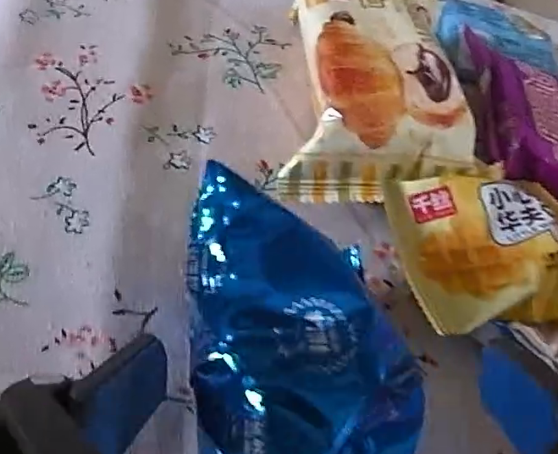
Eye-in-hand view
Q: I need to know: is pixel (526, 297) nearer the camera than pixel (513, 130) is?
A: Yes.
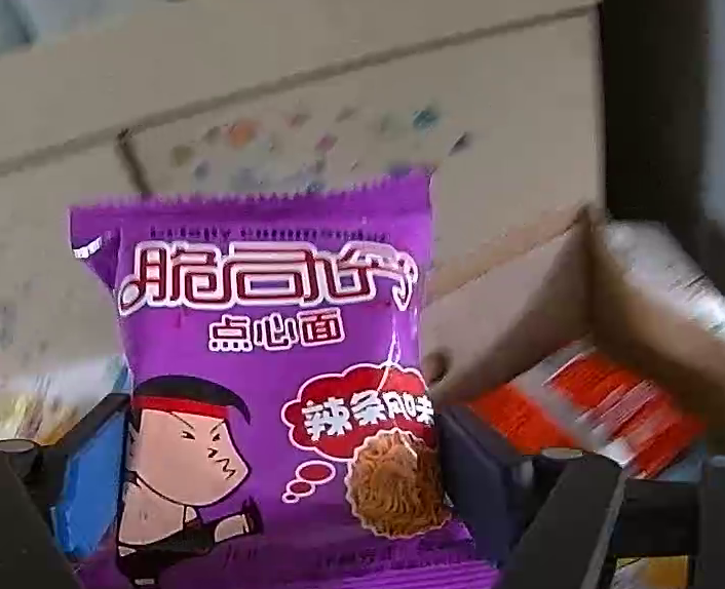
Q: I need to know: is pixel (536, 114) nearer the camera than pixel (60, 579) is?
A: No.
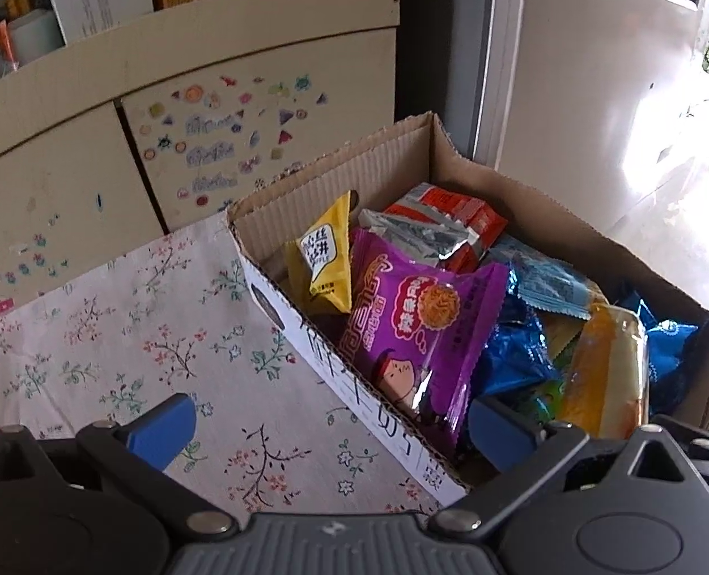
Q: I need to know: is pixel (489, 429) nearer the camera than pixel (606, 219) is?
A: Yes.
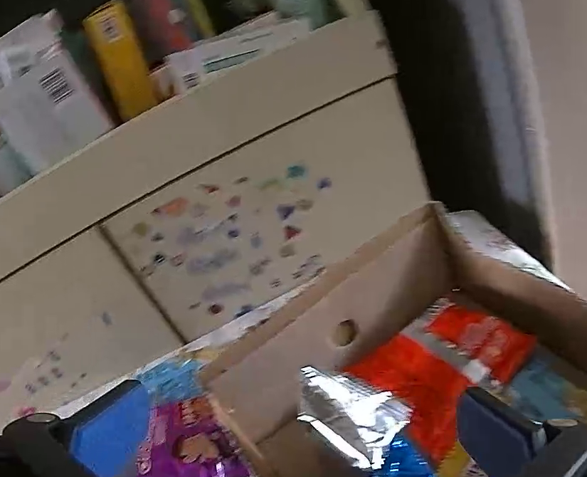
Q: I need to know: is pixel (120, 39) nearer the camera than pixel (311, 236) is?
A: Yes.
